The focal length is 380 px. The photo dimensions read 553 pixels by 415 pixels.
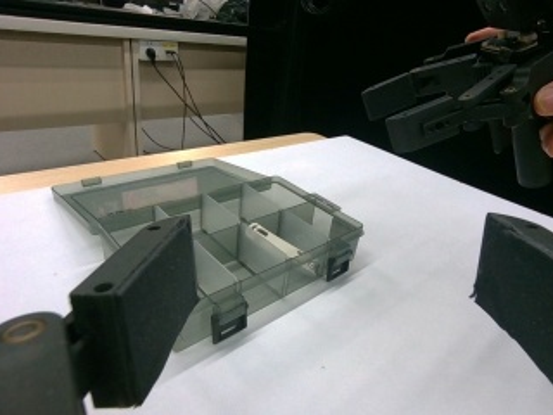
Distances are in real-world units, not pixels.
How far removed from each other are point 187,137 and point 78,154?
679mm

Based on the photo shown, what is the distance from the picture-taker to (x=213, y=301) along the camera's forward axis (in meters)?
0.247

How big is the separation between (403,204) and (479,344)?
0.828 feet

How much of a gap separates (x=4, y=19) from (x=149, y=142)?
556 millimetres

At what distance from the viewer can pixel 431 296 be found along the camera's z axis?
333 millimetres

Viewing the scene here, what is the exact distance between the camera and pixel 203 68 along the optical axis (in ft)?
4.842

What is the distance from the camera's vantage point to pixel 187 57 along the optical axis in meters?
1.428

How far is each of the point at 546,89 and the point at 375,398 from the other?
0.696 ft

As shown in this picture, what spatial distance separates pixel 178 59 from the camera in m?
1.400

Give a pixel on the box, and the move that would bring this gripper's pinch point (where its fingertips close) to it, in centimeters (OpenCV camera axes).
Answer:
[227,300], offset (-5.1, 5.4, 14.1)

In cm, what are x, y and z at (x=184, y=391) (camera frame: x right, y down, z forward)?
(-5.5, 11.1, 23.0)

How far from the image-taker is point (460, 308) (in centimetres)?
32.2

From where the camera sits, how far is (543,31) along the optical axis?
213 millimetres

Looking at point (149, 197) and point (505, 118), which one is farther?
point (149, 197)

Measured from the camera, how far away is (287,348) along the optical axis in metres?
0.266

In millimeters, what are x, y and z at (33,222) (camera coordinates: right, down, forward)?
(-229, 14, 373)

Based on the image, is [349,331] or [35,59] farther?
[35,59]

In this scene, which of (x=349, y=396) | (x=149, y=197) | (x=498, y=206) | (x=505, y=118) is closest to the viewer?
(x=505, y=118)
